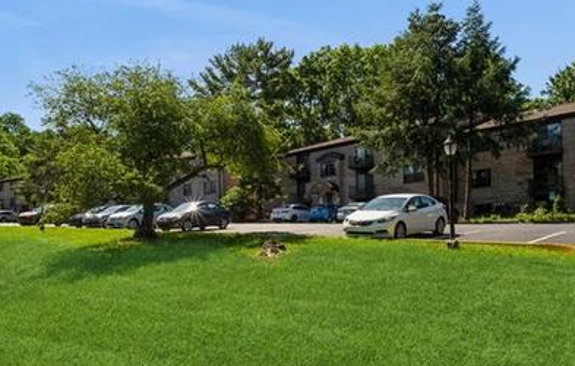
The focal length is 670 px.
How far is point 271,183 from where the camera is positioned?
74.5 feet

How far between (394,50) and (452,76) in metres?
5.13

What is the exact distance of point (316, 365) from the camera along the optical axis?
25.2ft

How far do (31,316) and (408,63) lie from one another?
1233 inches

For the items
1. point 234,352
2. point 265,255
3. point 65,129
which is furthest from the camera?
point 65,129

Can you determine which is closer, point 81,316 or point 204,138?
point 81,316

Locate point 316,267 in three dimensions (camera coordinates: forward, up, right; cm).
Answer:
(1249, -157, 54)

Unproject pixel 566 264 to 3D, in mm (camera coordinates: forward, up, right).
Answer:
(11466, -1371, 4724)

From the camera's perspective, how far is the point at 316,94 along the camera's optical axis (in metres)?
69.5

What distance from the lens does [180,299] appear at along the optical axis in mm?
10991

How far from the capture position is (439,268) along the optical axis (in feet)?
38.1

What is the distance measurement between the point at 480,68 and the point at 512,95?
2416mm

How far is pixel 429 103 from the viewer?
127 ft

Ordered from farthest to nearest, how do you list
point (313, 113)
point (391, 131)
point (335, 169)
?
point (313, 113), point (335, 169), point (391, 131)

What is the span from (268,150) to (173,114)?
315 cm

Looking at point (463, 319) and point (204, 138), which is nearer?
point (463, 319)

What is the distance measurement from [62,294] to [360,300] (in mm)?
5574

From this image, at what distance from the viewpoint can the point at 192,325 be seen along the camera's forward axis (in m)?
9.49

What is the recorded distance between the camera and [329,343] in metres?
8.32

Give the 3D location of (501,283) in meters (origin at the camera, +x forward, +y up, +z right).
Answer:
(10.42, -1.54, 3.29)

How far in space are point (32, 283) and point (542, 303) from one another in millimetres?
9744

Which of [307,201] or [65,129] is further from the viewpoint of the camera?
[307,201]

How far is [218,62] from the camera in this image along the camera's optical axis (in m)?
70.3
